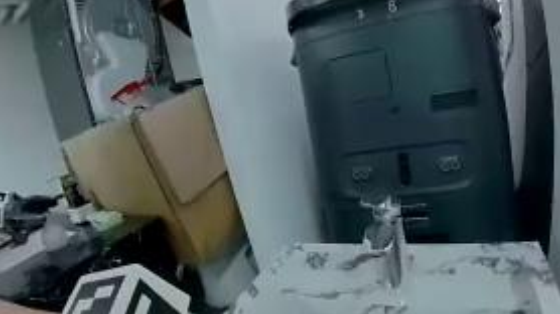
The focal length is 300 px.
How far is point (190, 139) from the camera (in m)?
0.79
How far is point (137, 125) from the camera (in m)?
0.66
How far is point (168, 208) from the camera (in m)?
0.76
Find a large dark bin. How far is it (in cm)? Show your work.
Location: (403, 105)
Edge pixels: (308, 115), (502, 95)
Size in the image = sqrt((502 - 308)^2 + (115 - 95)^2) = 195 px
True size ≈ 51.2 cm
Distance = focal length * true size / size in the image = 300 * 51.2 / 195 = 78.8 cm
